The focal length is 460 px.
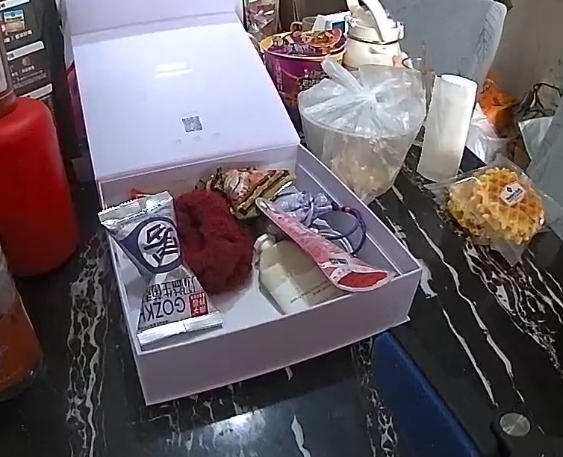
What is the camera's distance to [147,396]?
0.29 m

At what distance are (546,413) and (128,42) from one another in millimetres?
581

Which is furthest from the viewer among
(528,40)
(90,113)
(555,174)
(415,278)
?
(528,40)

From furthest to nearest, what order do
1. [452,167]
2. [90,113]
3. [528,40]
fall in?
1. [528,40]
2. [452,167]
3. [90,113]

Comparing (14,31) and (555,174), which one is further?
(555,174)

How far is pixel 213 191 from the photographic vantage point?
0.45m

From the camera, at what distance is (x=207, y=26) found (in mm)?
542

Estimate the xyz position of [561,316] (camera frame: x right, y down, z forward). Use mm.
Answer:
(276, 88, 381)

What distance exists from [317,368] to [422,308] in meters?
0.12

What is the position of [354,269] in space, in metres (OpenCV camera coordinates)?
(0.057, 0.032, 0.352)

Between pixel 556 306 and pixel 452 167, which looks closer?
pixel 556 306

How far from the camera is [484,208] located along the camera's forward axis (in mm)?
442

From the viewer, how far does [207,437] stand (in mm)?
285

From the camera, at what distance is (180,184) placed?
459 mm

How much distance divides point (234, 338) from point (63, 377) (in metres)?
0.14

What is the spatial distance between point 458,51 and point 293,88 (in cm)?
36.1

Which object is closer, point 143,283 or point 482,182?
point 143,283

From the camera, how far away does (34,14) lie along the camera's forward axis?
386mm

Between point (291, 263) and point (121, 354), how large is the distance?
0.16 metres

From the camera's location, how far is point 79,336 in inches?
13.46

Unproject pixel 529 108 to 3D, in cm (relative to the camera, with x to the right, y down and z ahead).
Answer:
(120.2, -52.1, 189.2)

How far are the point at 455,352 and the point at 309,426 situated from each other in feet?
0.46

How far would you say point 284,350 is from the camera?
1.063 ft
